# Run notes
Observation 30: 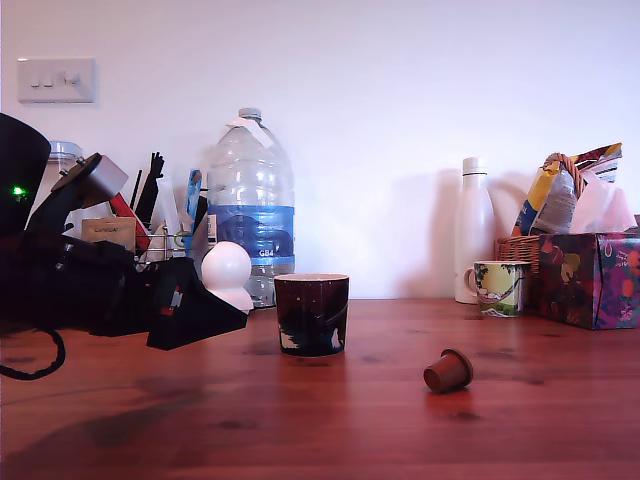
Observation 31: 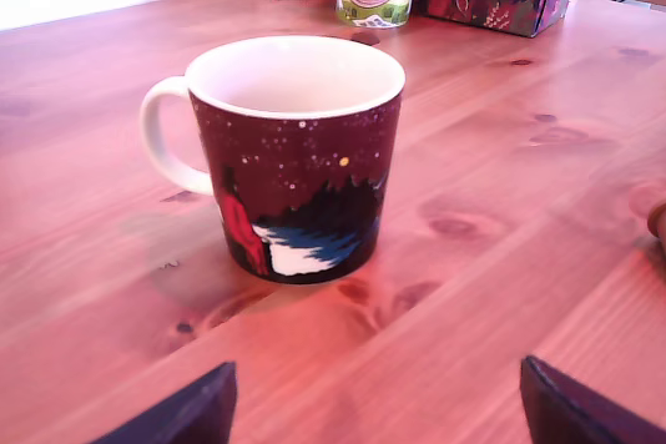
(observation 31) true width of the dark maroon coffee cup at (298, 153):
105 millimeters
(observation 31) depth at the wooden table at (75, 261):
244 millimeters
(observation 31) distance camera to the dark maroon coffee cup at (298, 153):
189 millimeters
